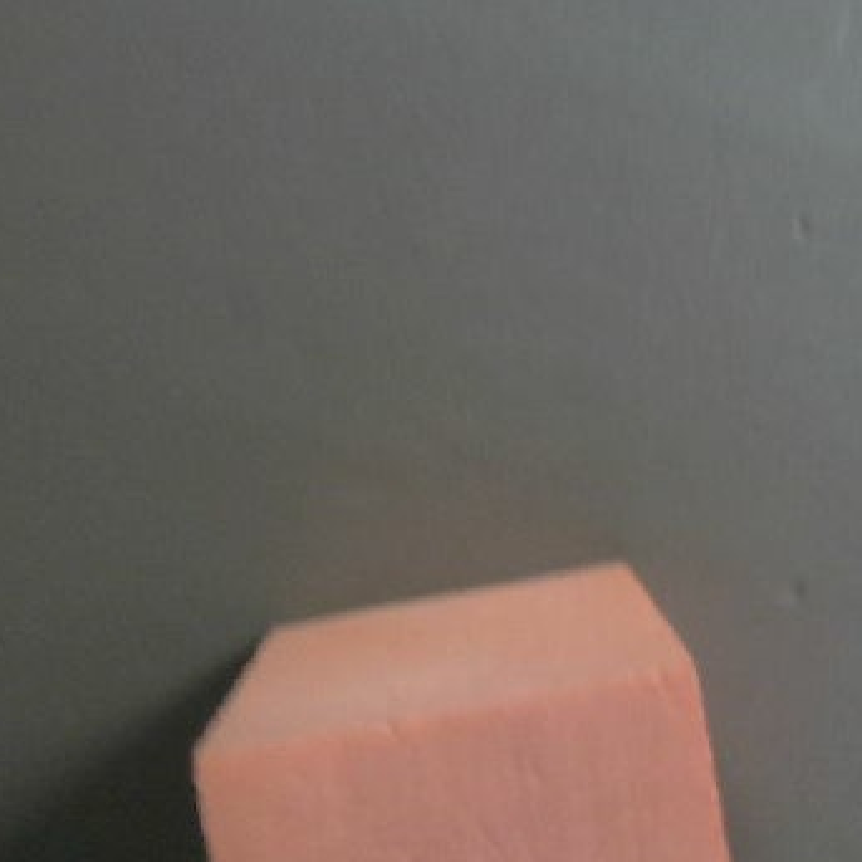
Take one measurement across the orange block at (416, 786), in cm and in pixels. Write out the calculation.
True size ≈ 6.2 cm
Endpoints: (203, 824), (710, 736)
Size in the image = √((710 − 203)² + (824 − 736)²) = 515 px
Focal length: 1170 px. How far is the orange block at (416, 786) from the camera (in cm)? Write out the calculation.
Depth = focal length × true size ÷ size in the image = 1170 × 6.2 ÷ 515 = 14.1 cm
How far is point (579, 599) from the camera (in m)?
0.188
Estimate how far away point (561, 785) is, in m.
0.144
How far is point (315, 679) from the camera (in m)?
0.167
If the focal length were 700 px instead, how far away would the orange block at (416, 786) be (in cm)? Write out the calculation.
Depth = focal length × true size ÷ size in the image = 700 × 6.2 ÷ 515 = 8.4 cm
